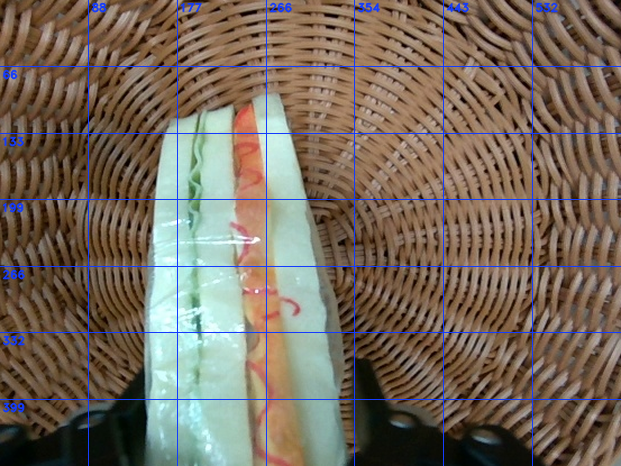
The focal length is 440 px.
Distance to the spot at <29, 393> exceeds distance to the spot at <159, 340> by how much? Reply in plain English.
6.7 centimeters, approximately.
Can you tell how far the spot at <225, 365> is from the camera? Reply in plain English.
11.1 centimeters, roughly.
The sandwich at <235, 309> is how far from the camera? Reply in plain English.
Approximately 11.8 centimeters.
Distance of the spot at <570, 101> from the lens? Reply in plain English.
The depth is 16.7 centimeters.
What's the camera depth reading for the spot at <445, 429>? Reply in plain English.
Depth: 21.1 centimeters.
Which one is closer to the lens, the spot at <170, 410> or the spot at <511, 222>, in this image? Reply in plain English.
That would be the spot at <170, 410>.
